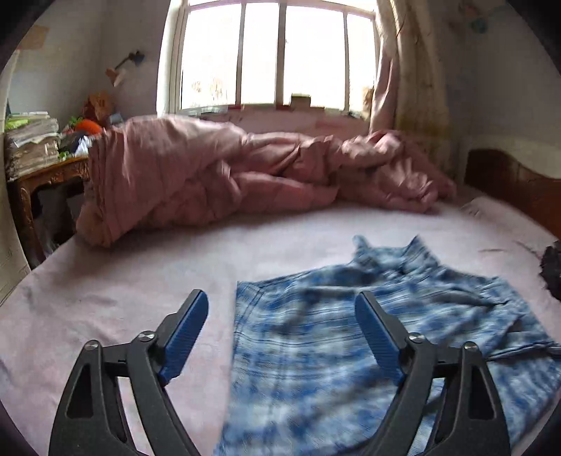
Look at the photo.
How far does the camera sit from the shirt located at (x=333, y=351)? Use cm.
20.2
How far does the camera sit from the quilt located at (x=210, y=175)? Use cm.
47.4
How far does the camera sit from pixel (x=295, y=403)? Use cm.
15.2
